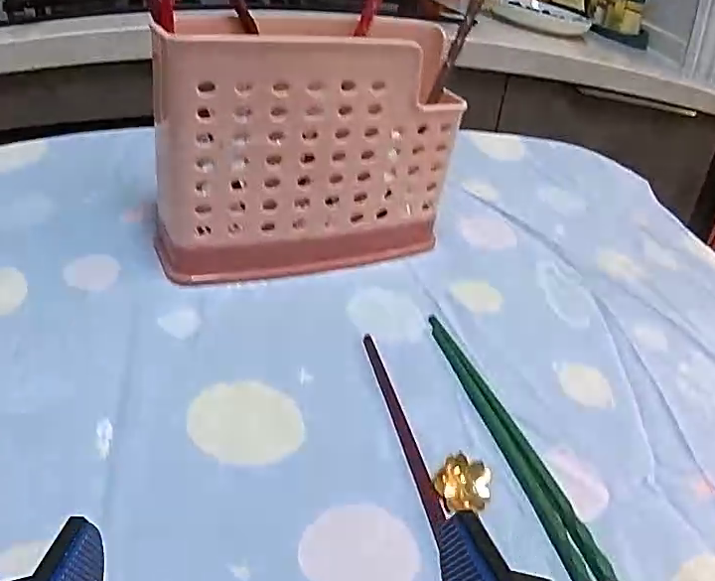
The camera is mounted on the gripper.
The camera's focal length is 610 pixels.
Answer this for the image: the point at (21, 215) closer to the camera than the point at (296, 410)? (Y/N)
Answer:
N.
The point at (177, 109) is how far from the camera?
Answer:
29.1 centimeters.
Depth reading at the point at (456, 42)?
Answer:
38.3 centimeters.
what is distance between the point at (456, 42) and the point at (179, 38)
Answer:
19.4 centimeters.
Which has the lower depth value, the point at (461, 160) or the point at (214, 72)?
Answer:
The point at (214, 72).
If I'm looking through this camera, how far away is the point at (179, 38)?
Answer:
26.7 centimeters.
Compute the norm of the vector from the point at (177, 109) to the point at (296, 410).
Answer:
16.1 centimeters.
